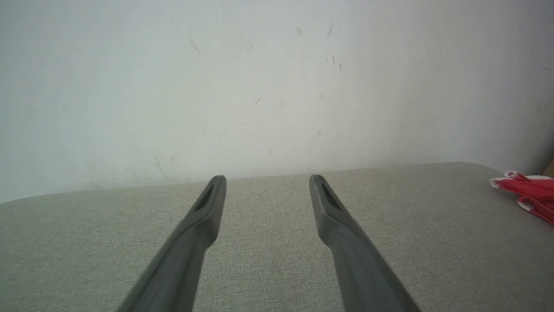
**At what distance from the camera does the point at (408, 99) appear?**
52.4cm.

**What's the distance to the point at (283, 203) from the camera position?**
33.0cm.

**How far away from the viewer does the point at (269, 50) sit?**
42.2cm.

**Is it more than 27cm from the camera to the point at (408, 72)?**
Yep.

